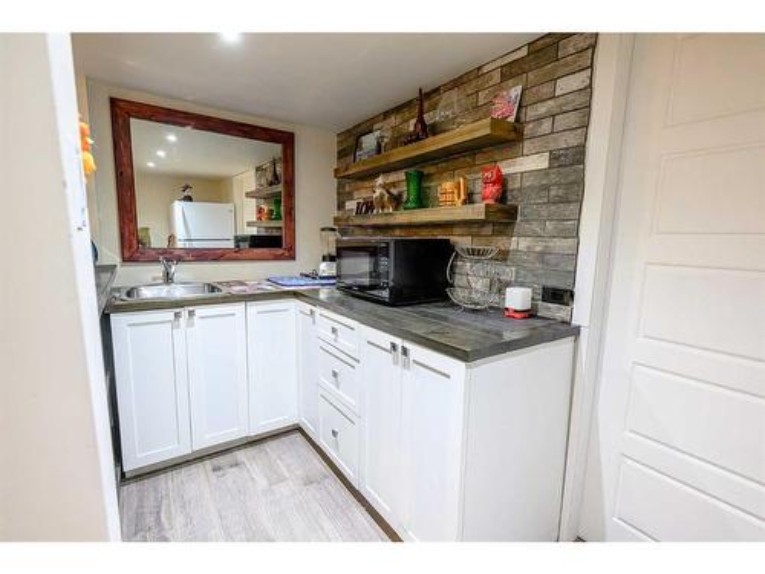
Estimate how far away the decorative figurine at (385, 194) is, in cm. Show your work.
Edges: (381, 176), (381, 212)
Physical size ≈ 24.0 cm
Apparent size = 212 − 176 = 36 px
Focal length ≈ 360 px
Depth = focal length × physical size ÷ apparent size = 360 × 24.0 ÷ 36 = 240.0 cm
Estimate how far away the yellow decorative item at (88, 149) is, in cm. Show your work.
Edges: (82, 120), (88, 177)
Physical size ≈ 10.2 cm
Apparent size = √((88 − 82)² + (177 − 120)²) = 57 px
Depth = focal length × physical size ÷ apparent size = 360 × 10.2 ÷ 57 = 64.4 cm
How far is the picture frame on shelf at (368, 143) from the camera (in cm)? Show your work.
Edges: (380, 131), (354, 160)
Physical size ≈ 28.6 cm
Apparent size = √((380 − 354)² + (160 − 131)²) = 39 px
Depth = focal length × physical size ÷ apparent size = 360 × 28.6 ÷ 39 = 264.0 cm
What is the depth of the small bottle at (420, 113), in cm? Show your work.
Edges: (419, 88), (425, 138)
Physical size ≈ 28.6 cm
Apparent size = √((425 − 419)² + (138 − 88)²) = 50 px
Depth = focal length × physical size ÷ apparent size = 360 × 28.6 ÷ 50 = 205.9 cm
